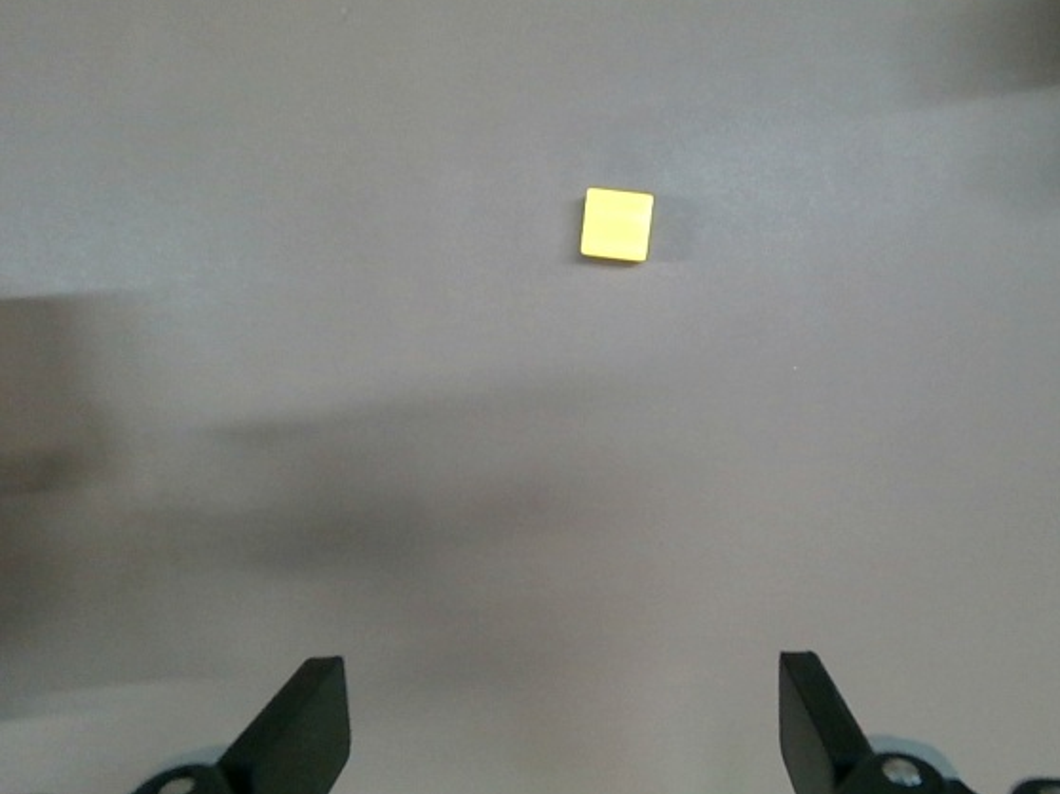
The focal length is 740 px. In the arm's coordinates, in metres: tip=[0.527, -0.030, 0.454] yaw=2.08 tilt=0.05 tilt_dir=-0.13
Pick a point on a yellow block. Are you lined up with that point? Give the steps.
Yellow block: at (614, 217)
Spot straight below the gripper: (610, 387)
Gap right in the picture ≈ 0.006 m
Gap up in the picture ≈ 0.133 m
Picture right, in the arm's axes = (cos(yaw), sin(yaw)) = (cos(2.08), sin(2.08)) = (-0.487, 0.873)
Picture up, in the arm's axes = (-sin(yaw), cos(yaw)) = (-0.873, -0.487)
Move = gap right × picture right + gap up × picture up = 0.006 × (-0.487, 0.873) + 0.133 × (-0.873, -0.487) = (-0.119, -0.060) m
Goal = tip + move = (0.527, -0.030) + (-0.119, -0.060) = (0.408, -0.090) m
Length of the move = √((-0.119)² + (-0.060)²) = 0.133 m
Lined up (within 0.02 m)? 0.133 ≥ 0.02, so no
